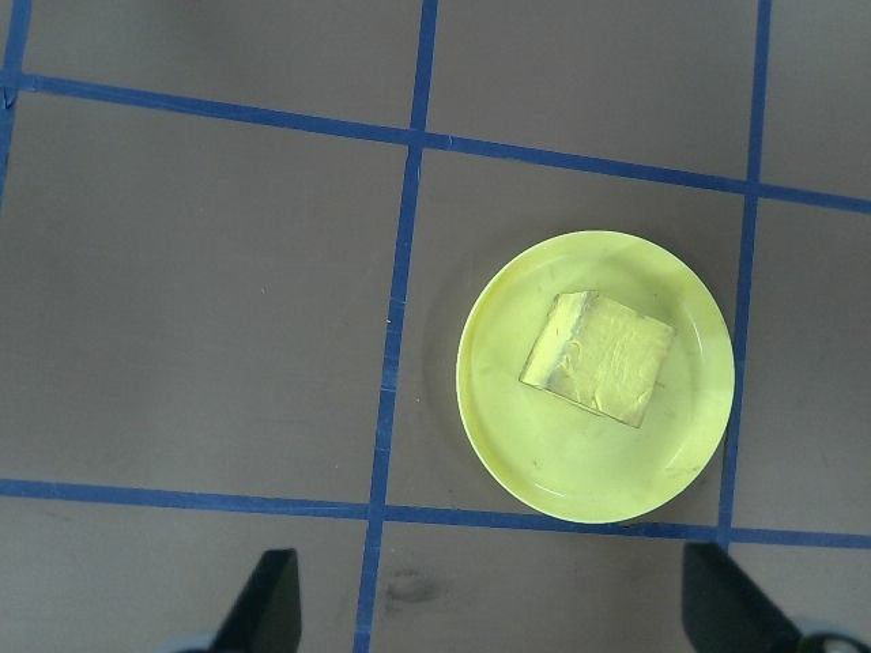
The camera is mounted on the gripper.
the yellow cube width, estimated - 0.074 meters.
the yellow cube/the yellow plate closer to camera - The yellow cube.
